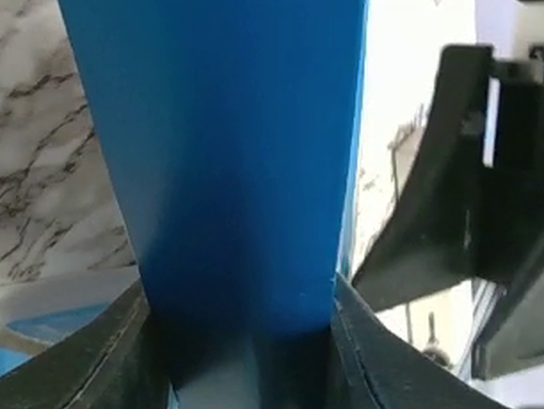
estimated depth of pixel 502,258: 28.7 cm
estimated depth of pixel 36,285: 19.9 cm
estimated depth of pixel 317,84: 7.2 cm
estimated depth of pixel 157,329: 11.6 cm
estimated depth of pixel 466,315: 52.6 cm
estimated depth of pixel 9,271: 19.0 cm
